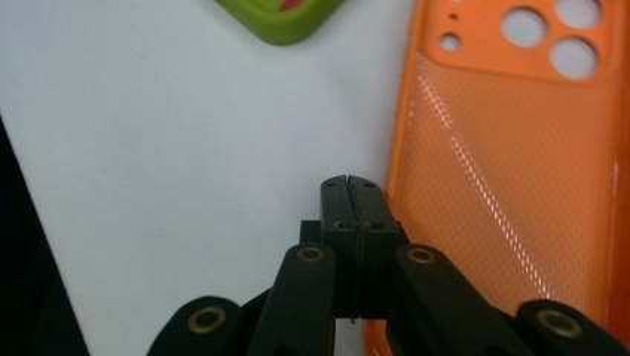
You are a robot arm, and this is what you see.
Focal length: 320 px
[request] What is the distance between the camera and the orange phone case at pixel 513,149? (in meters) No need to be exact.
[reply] Along the camera's viewing axis, the orange phone case at pixel 513,149 is 0.11 m out.
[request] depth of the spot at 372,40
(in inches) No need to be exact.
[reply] The spot at 372,40 sits 5 in from the camera.
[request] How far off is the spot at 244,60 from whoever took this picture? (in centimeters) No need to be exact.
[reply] Seen from the camera, the spot at 244,60 lies at a depth of 12 cm.
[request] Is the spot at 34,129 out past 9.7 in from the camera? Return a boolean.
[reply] false
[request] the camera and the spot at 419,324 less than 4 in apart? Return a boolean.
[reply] true
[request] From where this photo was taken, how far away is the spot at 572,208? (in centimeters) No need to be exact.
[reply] Along the camera's viewing axis, the spot at 572,208 is 10 cm out.
